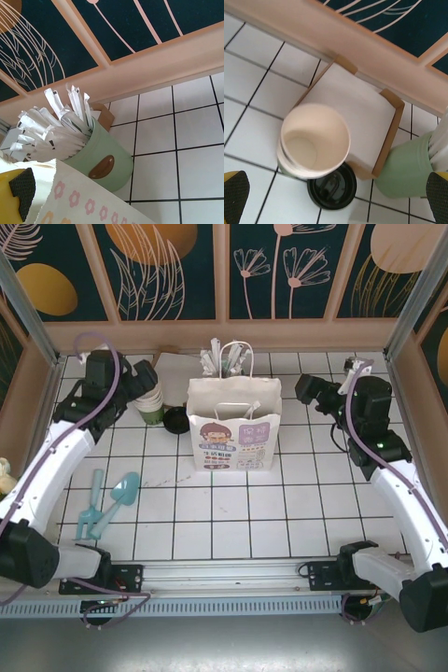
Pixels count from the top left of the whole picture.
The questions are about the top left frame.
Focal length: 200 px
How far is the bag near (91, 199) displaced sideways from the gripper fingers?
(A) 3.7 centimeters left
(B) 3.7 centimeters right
(A) 3.7 centimeters left

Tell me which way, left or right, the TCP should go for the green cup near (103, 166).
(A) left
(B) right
(A) left

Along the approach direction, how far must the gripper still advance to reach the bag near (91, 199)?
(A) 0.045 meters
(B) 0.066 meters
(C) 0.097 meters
(B) 0.066 meters

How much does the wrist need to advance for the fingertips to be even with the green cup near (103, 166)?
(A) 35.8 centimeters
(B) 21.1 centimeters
(B) 21.1 centimeters

